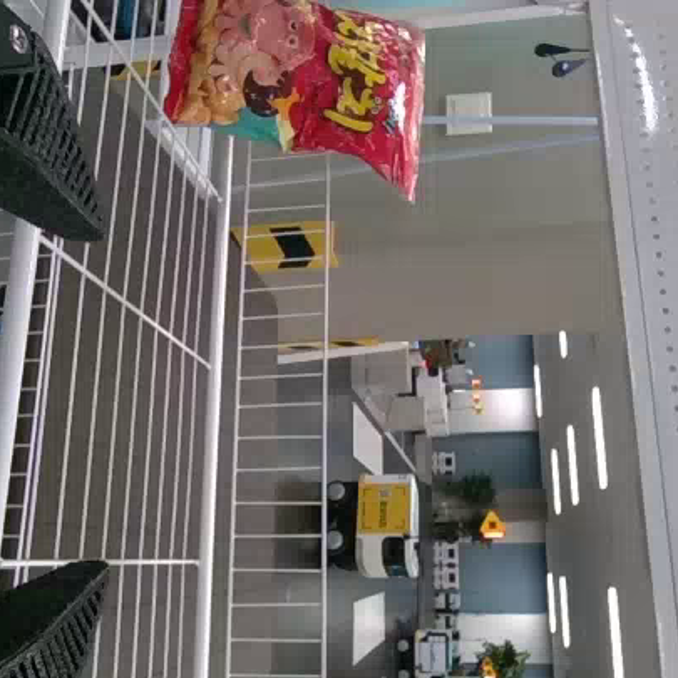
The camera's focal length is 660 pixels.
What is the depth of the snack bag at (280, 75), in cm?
55.0
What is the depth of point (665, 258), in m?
0.53
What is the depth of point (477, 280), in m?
1.91
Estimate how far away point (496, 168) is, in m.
1.69
